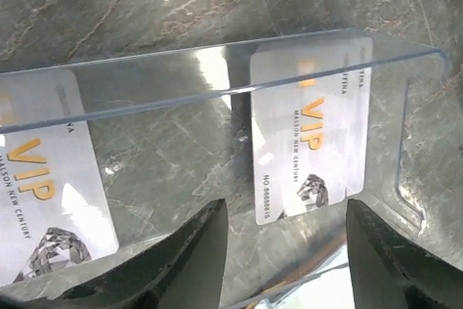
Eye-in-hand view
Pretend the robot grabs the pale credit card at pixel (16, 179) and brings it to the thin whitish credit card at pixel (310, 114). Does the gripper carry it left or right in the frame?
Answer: right
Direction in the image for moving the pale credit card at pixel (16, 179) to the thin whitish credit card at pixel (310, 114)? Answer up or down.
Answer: up
